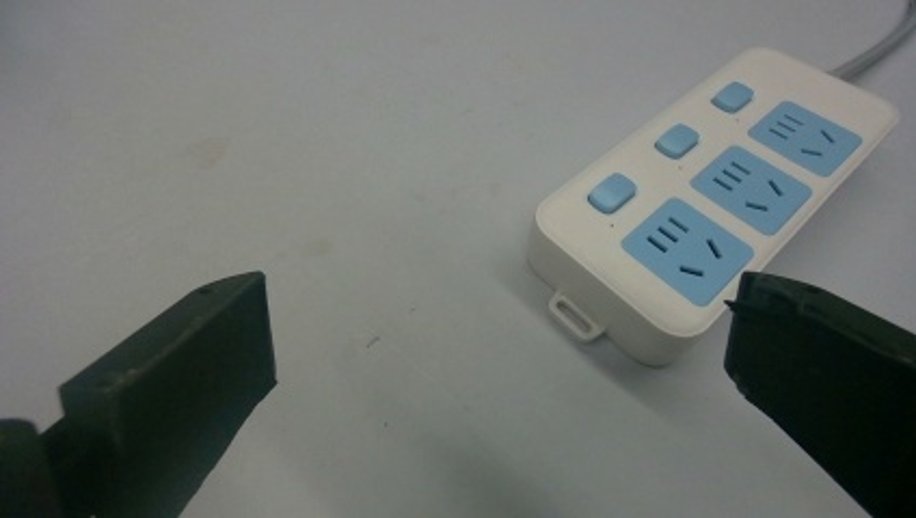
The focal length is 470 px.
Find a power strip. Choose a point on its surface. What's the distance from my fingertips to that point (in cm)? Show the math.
Where the fingertips would meet: at (494, 285), depth ≈ 11.2 cm
Power strip: at (681, 210), depth ≈ 17.1 cm
Ahead = object depth − fingertip depth = 17.1 − 11.2 = 5.9 cm
Right of the fingertips ≈ 7.3 cm
Down from the fingertips ≈ -2.4 cm
Total distance = √(ahead² + right² + down²) = √(5.9² + 7.3² + (-2.4)²) = 9.7 cm
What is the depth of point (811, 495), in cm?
14.6
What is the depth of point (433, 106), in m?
0.250
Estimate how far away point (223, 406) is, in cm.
7.6
